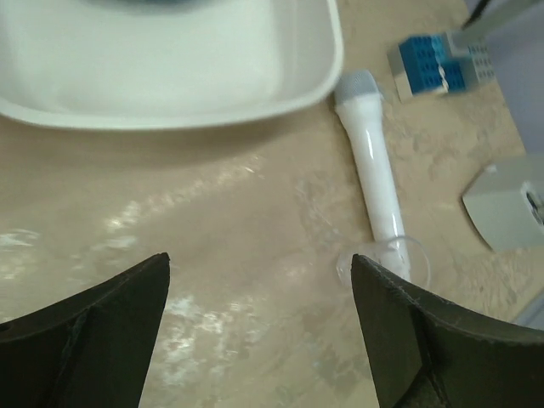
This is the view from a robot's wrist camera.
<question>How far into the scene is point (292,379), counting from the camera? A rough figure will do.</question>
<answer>12 inches</answer>
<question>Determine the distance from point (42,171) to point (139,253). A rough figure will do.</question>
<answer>4 inches</answer>
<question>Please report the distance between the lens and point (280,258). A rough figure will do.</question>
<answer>13 inches</answer>
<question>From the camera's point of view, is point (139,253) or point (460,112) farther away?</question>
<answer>Point (460,112)</answer>
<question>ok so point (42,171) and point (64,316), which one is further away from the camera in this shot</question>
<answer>Point (42,171)</answer>
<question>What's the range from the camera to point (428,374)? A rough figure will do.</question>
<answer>3 inches</answer>
